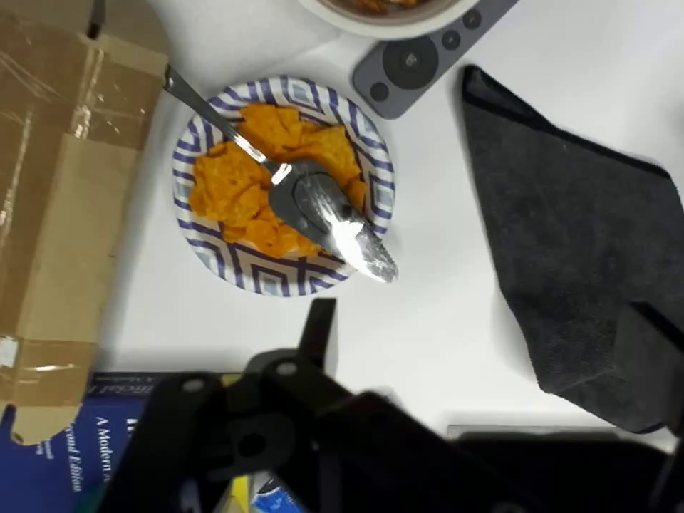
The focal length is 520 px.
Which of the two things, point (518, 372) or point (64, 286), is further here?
point (518, 372)

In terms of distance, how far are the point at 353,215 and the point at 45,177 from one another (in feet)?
0.616

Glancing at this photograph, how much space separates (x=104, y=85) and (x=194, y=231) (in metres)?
0.104

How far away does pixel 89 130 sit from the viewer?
0.319m

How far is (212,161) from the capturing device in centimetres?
35.9

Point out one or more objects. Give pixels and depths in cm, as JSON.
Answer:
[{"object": "remote", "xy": [408, 65], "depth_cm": 36.1}, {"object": "spoon", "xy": [282, 185], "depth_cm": 35.9}]

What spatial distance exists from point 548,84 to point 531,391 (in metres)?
0.251

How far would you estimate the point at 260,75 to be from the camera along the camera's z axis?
0.365 m

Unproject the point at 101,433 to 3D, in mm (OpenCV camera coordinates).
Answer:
(-176, 130, 396)

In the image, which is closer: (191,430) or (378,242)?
(191,430)

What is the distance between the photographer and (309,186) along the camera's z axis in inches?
14.07

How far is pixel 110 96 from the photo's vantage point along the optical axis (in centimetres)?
31.6

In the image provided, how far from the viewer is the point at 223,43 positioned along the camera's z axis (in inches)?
14.15

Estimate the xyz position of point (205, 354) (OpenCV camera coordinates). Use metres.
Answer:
(-0.108, 0.078, 0.423)

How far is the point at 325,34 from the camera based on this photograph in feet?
1.174

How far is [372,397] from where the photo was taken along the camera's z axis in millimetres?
98

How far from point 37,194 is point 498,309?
33.3 cm

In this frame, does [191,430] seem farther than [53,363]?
No
